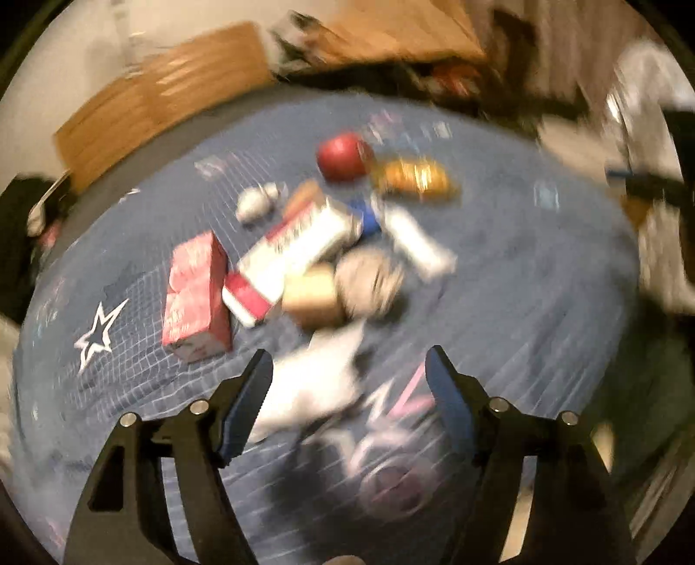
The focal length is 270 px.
1. red carton visible? Reply YES or NO.
YES
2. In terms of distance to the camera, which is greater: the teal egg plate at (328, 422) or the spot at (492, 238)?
Teal egg plate not found
3. which of the spot at (416, 140) and the golden wrapper does the camera see from farther away
The spot at (416, 140)
4. Compute the depth of the spot at (280, 165) in camera coordinates.
42.9 centimetres
